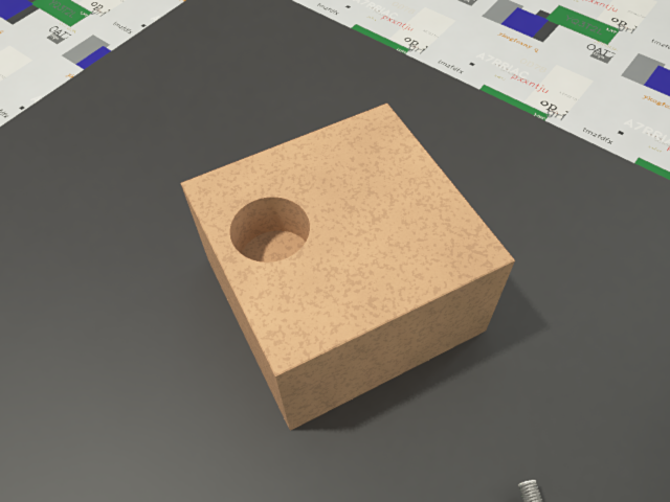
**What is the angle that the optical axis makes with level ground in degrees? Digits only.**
57

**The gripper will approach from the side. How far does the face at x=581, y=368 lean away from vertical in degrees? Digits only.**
90

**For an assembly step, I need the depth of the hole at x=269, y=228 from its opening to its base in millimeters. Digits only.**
27

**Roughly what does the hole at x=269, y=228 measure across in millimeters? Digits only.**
35

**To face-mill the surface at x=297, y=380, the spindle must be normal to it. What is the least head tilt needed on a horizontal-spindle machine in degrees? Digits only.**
0

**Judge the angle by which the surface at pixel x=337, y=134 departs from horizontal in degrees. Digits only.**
0

